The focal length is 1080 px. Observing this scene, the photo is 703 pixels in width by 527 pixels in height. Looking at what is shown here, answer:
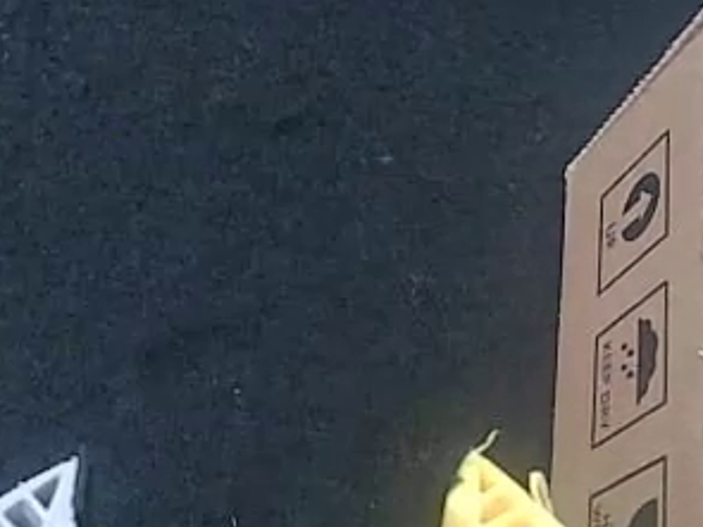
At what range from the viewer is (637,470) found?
17.1cm

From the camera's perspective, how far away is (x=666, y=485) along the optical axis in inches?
6.36

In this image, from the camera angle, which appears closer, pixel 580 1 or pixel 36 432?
pixel 36 432

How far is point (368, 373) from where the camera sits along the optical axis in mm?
205

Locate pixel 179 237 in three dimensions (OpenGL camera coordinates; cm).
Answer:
(-3.3, 0.5, -20.7)

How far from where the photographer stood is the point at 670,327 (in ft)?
0.580

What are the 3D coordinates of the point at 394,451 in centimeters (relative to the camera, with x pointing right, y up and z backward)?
(0.8, -3.4, -19.9)

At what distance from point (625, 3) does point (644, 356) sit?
0.122 metres

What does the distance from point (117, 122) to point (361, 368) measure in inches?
2.72

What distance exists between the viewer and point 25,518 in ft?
0.375

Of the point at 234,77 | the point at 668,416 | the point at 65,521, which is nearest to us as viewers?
the point at 65,521

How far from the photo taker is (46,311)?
0.191m

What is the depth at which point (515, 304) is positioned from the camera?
0.223m

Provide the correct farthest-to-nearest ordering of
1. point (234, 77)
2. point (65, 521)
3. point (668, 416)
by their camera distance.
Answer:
point (234, 77) → point (668, 416) → point (65, 521)

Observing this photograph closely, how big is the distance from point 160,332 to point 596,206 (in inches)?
3.58

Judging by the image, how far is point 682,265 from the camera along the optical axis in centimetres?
18.0

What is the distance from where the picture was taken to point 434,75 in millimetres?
247

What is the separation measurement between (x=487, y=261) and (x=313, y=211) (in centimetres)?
3.7

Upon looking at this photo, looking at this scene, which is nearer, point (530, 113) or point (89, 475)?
point (89, 475)

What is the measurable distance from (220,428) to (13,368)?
0.125ft

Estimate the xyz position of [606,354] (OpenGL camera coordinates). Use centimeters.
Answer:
(4.4, -1.6, -19.6)

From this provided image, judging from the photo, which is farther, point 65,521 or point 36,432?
point 36,432
